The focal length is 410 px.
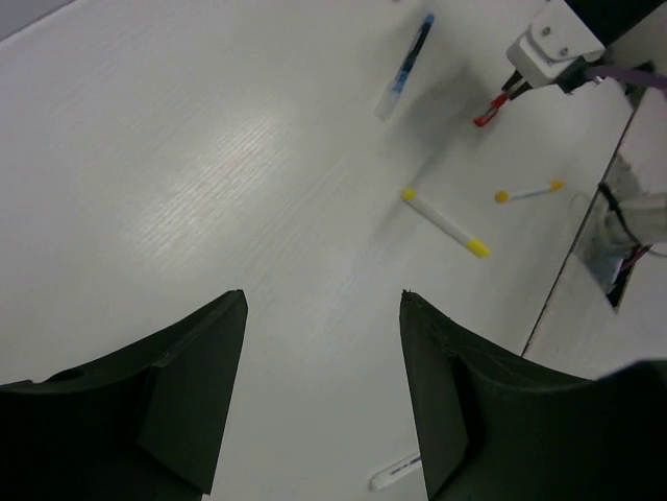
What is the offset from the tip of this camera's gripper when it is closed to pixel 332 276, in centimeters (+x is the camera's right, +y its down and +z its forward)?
(0.3, 0.3, 20.6)

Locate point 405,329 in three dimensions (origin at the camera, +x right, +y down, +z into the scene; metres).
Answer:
(0.023, 0.027, 0.139)

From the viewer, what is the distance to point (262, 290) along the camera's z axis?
32.3cm

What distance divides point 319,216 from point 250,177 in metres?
0.067

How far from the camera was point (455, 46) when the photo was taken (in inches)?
18.07

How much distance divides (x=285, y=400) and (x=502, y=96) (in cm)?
39.4

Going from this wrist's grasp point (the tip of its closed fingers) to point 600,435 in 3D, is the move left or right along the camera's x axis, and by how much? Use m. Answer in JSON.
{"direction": "right", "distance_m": 0.034}

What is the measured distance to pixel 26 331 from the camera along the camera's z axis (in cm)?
24.7

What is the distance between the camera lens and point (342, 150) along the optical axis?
1.216 ft

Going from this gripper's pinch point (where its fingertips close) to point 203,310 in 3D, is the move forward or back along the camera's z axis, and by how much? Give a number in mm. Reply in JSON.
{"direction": "back", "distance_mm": 28}

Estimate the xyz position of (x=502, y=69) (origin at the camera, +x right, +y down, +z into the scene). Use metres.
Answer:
(0.203, -0.222, 0.497)

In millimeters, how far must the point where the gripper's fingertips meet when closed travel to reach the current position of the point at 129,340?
188

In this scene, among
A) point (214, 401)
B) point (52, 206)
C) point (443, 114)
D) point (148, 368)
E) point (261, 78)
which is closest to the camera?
point (148, 368)

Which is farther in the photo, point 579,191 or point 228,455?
point 579,191

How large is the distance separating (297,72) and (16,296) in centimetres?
26.8

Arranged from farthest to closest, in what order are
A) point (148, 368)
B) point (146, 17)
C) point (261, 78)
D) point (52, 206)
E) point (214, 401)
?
point (261, 78)
point (146, 17)
point (52, 206)
point (214, 401)
point (148, 368)

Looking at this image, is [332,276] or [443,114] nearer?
[332,276]

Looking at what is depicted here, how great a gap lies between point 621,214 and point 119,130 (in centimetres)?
59.2

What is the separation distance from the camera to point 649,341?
1.985 ft

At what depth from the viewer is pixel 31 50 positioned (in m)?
0.261

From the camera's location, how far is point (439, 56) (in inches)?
17.48

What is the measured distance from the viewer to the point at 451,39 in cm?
45.6

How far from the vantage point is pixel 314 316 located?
1.123ft

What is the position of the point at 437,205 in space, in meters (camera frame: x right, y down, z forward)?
(0.103, -0.047, 0.422)

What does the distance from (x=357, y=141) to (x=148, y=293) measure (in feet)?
0.729

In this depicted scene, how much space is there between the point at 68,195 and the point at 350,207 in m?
0.215

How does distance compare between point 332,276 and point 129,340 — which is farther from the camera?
point 332,276
